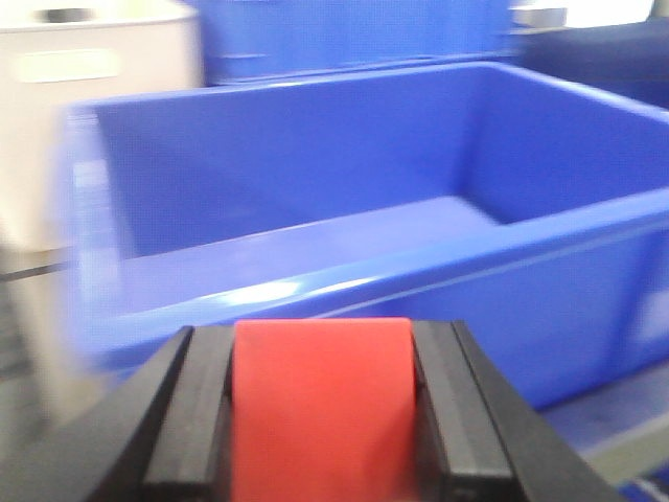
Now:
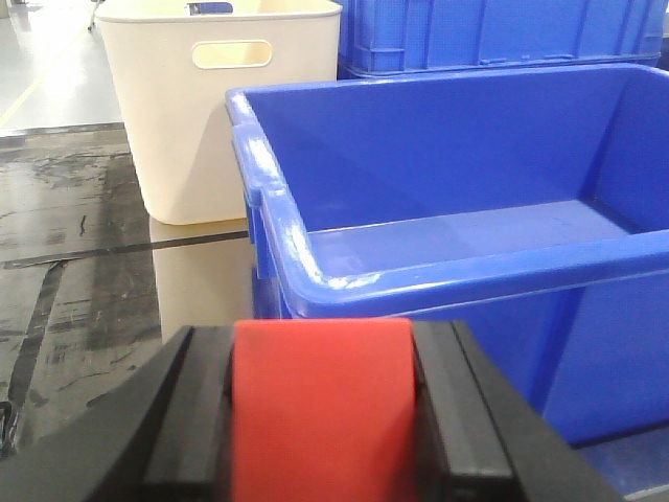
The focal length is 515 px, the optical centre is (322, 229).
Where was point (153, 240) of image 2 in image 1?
[4, 271]
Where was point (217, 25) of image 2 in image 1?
[51, 34]
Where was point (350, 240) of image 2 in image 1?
[225, 253]
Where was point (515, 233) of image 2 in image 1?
[391, 233]
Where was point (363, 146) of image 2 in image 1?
[229, 156]
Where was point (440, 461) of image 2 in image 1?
on the gripper
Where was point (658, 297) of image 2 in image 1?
[481, 294]
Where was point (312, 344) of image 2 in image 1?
moved
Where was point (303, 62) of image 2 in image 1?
[156, 70]
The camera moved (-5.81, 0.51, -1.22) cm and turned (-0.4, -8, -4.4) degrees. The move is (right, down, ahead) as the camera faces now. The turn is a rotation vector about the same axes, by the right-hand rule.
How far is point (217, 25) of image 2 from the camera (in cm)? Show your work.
In image 1: (51, 34)
Lens distortion: small
With the camera's turn undone = (51, 34) rotated by (0.4, 8, 4.4) degrees = (151, 25)
Shift in x = 151 − 217 = -66 px
Pixels from centre = 151 − 322 = -171 px
Depth = (focal length × move right − pixels from centre × move ahead) / shift = (515 × (-5.81) − (-171) × (-1.22)) / (-66) = (-2992.15 − 208.62) / (-66) = -3200.77 / (-66) = 48.5 cm
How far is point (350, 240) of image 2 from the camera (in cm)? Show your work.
In image 1: (225, 253)
Lens distortion: small
With the camera's turn undone = (225, 253) rotated by (0.4, 8, 4.4) degrees = (297, 244)
Shift in x = 297 − 350 = -53 px
Pixels from centre = 297 − 322 = -25 px
Depth = (focal length × move right − pixels from centre × move ahead) / shift = (515 × (-5.81) − (-25) × (-1.22)) / (-53) = (-2992.15 − 30.5) / (-53) = -3022.65 / (-53) = 57.0 cm
